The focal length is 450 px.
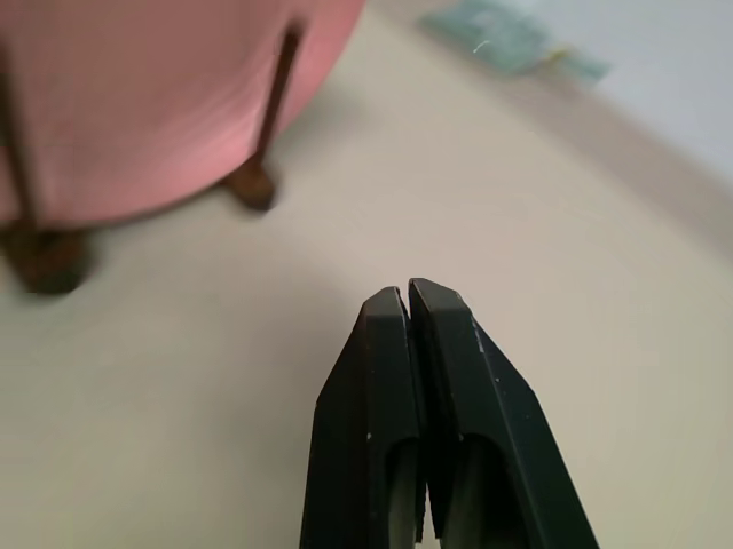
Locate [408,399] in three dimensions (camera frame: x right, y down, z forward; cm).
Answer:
(0.6, 1.7, 6.3)

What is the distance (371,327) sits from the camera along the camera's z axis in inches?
2.96

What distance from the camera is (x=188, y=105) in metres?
0.187

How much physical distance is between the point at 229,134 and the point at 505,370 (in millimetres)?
186

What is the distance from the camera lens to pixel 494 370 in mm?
69

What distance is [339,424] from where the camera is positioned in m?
0.062

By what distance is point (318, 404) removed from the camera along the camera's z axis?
6.6 centimetres

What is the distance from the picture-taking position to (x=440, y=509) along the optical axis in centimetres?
6.7

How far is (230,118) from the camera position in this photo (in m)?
0.208

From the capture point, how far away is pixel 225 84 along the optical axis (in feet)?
0.630

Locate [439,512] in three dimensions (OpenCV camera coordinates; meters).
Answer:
(0.012, 0.036, 0.067)

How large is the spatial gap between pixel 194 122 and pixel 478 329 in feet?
0.558
